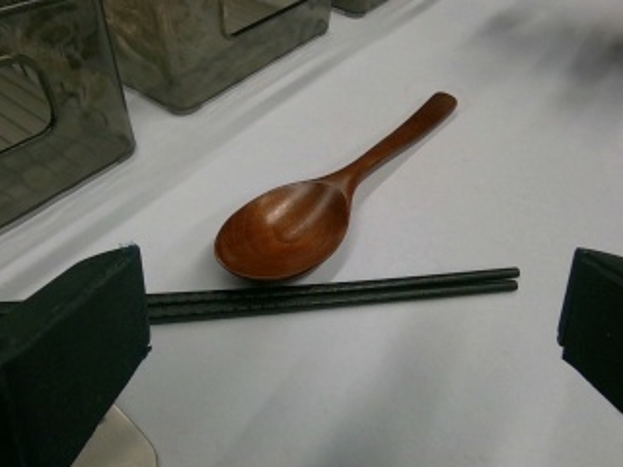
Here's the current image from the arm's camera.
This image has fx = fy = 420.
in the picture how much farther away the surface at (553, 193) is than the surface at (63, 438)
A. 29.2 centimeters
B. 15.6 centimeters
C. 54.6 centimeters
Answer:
B
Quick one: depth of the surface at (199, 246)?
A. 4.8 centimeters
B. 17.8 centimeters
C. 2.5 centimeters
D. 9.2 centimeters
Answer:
B
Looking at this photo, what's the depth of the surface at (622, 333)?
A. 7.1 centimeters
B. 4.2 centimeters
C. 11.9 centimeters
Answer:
A
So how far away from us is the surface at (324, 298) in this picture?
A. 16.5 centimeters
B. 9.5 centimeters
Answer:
A
